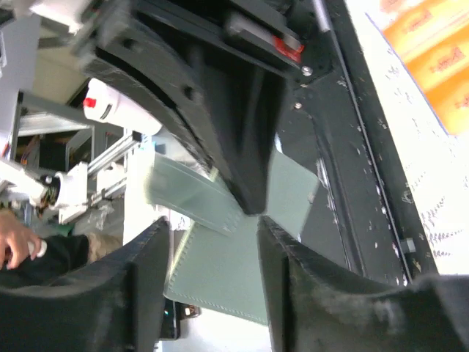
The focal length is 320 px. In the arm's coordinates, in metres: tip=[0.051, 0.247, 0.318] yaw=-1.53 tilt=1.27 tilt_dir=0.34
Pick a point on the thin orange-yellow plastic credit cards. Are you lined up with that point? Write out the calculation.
Thin orange-yellow plastic credit cards: at (459, 70)
Where the gripper would land if it went straight down: (406, 247)
Offset right in the picture ≈ 0.088 m
Offset up in the picture ≈ 0.184 m
Picture right, in the arm's axes = (cos(yaw), sin(yaw)) = (cos(-1.53), sin(-1.53)) = (0.041, -0.999)
Picture up, in the arm's axes = (-sin(yaw), cos(yaw)) = (0.999, 0.041)
Move = offset right × picture right + offset up × picture up = 0.088 × (0.041, -0.999) + 0.184 × (0.999, 0.041) = (0.187, -0.080) m
New position = tip + move = (0.051, 0.247) + (0.187, -0.080) = (0.238, 0.167) m
Length of the move = √(0.187² + (-0.080)²) = 0.203 m
Lined up (within 0.02 m)? 0.203 ≥ 0.02, so no
